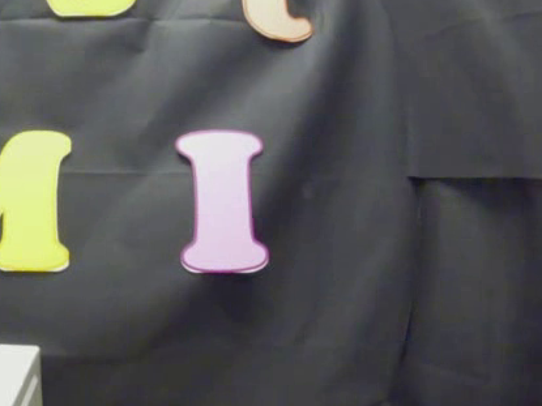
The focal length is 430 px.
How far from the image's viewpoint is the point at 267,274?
801 millimetres

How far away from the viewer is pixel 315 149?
85.7 centimetres

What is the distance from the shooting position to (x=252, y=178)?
810 millimetres

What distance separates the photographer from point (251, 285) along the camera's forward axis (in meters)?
0.789

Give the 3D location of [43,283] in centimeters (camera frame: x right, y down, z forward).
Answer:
(-41.1, 16.4, 66.4)

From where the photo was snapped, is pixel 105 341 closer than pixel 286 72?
Yes

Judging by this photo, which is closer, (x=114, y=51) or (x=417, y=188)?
(x=114, y=51)

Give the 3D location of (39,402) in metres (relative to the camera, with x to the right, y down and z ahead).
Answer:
(-0.325, 0.338, 0.480)

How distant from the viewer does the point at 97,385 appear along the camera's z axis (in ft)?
2.226

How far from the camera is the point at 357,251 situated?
33.81 inches

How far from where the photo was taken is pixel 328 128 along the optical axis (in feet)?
2.863

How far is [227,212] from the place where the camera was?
0.789 m

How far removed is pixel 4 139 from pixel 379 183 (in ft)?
2.510

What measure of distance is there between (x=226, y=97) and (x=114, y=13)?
308 mm

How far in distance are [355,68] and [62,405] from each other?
104.3 centimetres

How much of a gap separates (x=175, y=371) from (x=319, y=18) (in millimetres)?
940

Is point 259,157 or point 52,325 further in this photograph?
point 259,157

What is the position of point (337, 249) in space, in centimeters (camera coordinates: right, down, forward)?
(13.9, 10.0, 84.7)

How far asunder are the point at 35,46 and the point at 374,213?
0.786 metres

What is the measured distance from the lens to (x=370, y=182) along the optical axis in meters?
0.882

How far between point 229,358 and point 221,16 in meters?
0.813
